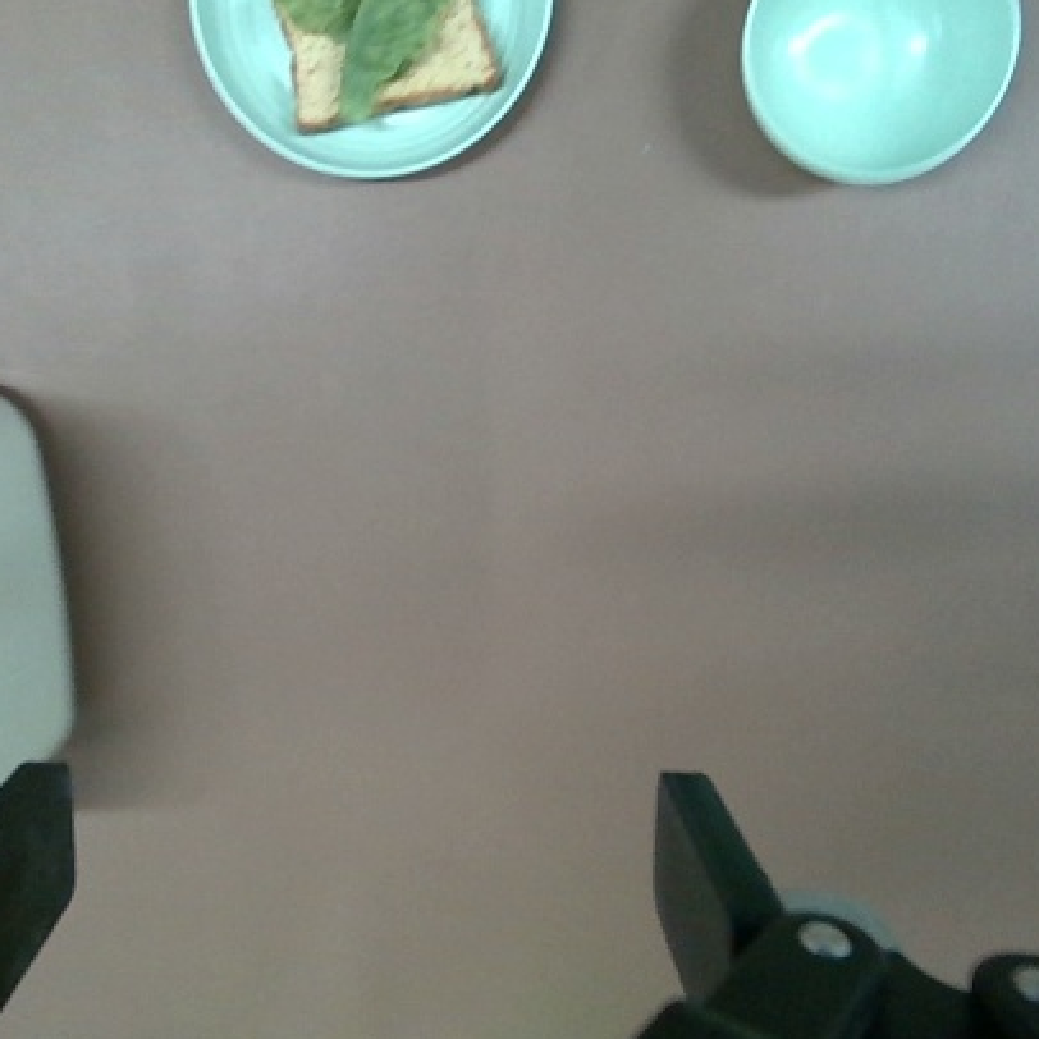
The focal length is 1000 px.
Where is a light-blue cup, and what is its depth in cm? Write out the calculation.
Pixel: (884, 29)
Endpoints: (743, 39), (1019, 39)
Apparent size = 1019 − 743 = 276 px
True size ≈ 13.5 cm
Distance from the camera = focal length × true size ÷ apparent size = 1000 × 13.5 ÷ 276 = 48.9 cm
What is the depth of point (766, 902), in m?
0.116
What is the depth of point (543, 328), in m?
0.585
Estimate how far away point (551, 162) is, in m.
0.568
